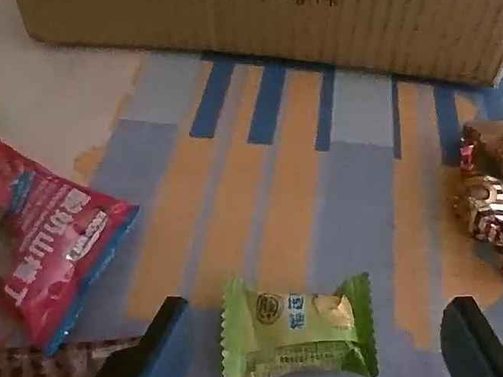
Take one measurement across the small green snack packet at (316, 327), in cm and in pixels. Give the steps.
Real size ~ 4.1 cm
Edges: (222, 332), (373, 325)
Size in the image = sqrt((373 - 222)**2 + (332 - 325)**2) = 151 px
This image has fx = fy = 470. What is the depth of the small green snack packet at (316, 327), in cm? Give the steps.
Depth = focal length * real size / size in the image = 470 * 4.1 / 151 = 12.8 cm
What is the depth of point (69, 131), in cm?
17.6
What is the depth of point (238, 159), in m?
0.17
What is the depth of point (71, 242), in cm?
13.0
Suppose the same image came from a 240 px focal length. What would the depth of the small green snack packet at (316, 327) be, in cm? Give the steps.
Depth = focal length * real size / size in the image = 240 * 4.1 / 151 = 6.5 cm
